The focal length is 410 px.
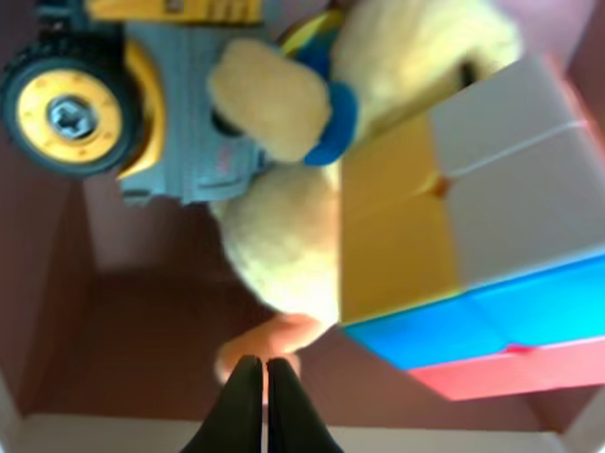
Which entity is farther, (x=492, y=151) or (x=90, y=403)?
(x=90, y=403)

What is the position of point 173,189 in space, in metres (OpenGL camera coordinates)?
(-0.039, 0.011, -0.121)

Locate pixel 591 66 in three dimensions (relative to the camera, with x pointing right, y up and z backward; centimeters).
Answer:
(10.0, 5.6, -15.1)

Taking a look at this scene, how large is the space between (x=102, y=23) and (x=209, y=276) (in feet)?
0.430

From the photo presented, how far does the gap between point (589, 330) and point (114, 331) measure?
16.2cm

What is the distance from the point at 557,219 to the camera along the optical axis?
0.217ft

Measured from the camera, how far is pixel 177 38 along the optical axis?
3.81 inches

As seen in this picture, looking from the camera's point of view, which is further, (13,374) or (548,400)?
(548,400)

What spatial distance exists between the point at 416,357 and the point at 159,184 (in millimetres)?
84

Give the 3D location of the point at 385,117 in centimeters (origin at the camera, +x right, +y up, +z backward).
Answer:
(2.1, 2.8, -10.7)

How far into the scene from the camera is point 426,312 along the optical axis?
74 millimetres

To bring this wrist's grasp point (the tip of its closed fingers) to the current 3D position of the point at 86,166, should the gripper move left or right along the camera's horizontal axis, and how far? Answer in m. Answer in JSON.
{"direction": "left", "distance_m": 0.046}

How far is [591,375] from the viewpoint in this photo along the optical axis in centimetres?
8.7

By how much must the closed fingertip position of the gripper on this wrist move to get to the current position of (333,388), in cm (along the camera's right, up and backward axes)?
(2.1, -2.9, -6.6)

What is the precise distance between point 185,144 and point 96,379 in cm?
9.8

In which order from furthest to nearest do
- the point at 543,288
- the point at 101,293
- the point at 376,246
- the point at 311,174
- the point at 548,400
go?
the point at 101,293, the point at 548,400, the point at 311,174, the point at 376,246, the point at 543,288

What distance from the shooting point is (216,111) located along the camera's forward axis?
110mm

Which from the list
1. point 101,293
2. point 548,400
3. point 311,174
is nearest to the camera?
point 311,174

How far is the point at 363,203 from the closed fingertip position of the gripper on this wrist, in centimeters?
4.6

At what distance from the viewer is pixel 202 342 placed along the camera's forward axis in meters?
0.170

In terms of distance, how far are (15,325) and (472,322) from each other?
131mm

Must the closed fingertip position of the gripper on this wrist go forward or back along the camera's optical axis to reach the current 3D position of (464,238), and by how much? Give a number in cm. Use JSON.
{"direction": "back", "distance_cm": 2.0}

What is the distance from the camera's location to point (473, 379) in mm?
94

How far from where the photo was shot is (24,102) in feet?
0.289

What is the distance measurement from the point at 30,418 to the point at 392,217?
0.135 m

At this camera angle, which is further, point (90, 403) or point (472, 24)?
point (90, 403)

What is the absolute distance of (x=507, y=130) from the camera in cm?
8.0
